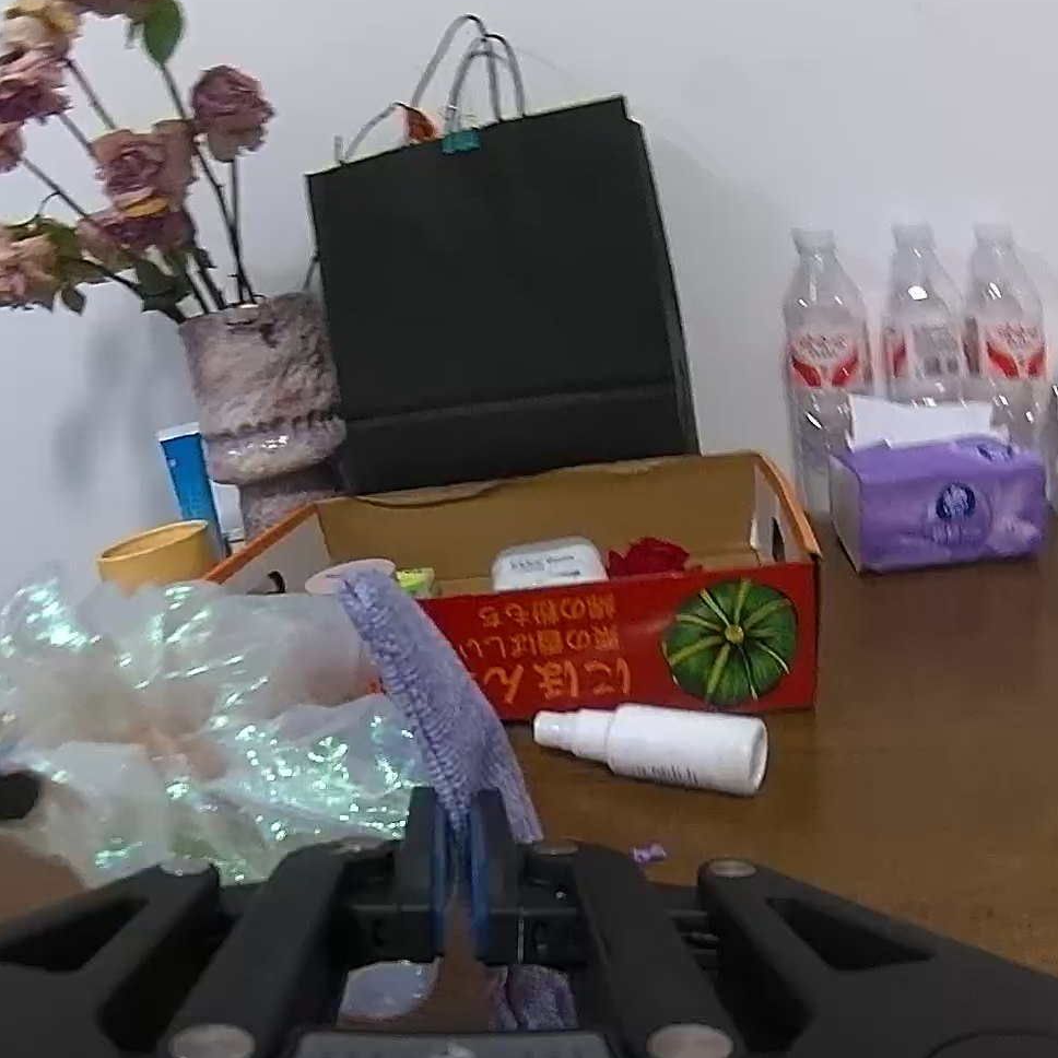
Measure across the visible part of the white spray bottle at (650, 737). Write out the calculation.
True span ≈ 2.9 cm
Opposite edges: (646, 780), (654, 706)
Span in the image = sqrt((654 - 646)^2 + (780 - 706)^2) = 74 px
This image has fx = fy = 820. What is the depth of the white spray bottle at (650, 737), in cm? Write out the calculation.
Distance = focal length * true span / span in the image = 820 * 2.9 / 74 = 32.1 cm
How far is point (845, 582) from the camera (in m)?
0.46
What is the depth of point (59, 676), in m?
0.19
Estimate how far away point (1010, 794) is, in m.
0.25
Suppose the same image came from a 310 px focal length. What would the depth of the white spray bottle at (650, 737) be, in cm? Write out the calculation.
Distance = focal length * true span / span in the image = 310 * 2.9 / 74 = 12.1 cm
